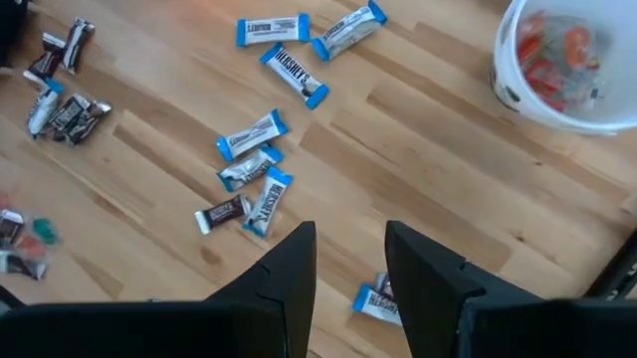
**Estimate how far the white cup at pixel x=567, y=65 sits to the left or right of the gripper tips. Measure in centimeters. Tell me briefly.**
Should be 23.2 cm right.

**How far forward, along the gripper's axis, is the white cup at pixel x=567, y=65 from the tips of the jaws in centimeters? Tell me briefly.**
Approx. 24.5 cm.

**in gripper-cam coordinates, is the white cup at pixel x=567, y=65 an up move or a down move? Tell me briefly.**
Should be up.

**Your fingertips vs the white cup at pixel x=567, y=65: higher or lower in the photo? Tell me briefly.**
The fingertips are lower in the photo.

